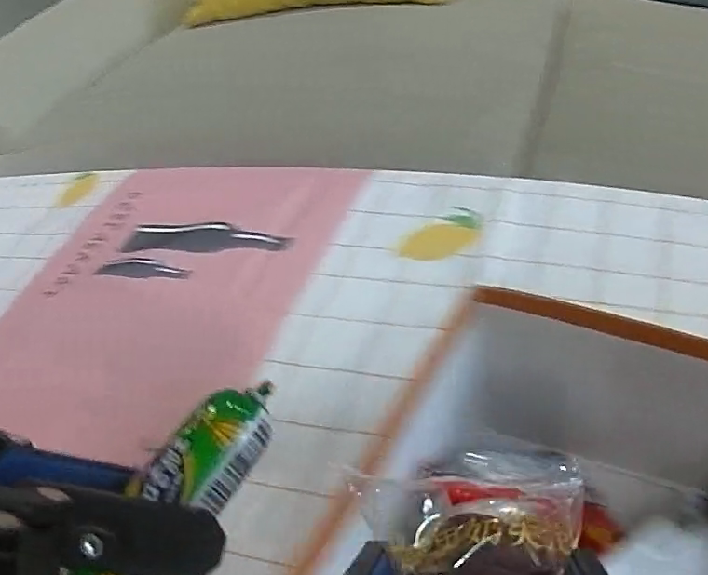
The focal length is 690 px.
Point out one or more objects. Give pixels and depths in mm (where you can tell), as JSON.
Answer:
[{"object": "clear-wrapped brown cake", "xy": [483, 562]}, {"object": "grey sofa", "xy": [537, 70], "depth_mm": 809}, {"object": "sausage", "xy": [211, 451]}]

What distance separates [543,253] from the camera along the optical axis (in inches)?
20.75

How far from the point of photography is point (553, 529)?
12.7cm

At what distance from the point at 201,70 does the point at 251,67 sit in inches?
3.28

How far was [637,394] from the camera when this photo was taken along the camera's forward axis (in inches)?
12.58

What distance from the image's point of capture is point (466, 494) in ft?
0.434

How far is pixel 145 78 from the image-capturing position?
0.976 m

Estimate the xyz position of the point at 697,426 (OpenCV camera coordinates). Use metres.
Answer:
(0.169, 0.066, 0.311)

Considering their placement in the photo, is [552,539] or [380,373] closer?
[552,539]

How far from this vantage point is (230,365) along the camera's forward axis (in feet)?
1.597

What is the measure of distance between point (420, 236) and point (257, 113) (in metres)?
0.334

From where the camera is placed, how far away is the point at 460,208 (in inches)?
23.22

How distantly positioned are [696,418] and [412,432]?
0.142 meters

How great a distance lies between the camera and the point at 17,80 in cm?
101.8

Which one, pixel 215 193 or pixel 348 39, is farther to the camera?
pixel 348 39

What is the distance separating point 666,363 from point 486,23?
743mm

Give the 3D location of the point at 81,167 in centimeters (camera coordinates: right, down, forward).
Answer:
(-33.8, -15.5, 80.9)

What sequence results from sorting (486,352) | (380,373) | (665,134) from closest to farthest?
(486,352), (380,373), (665,134)
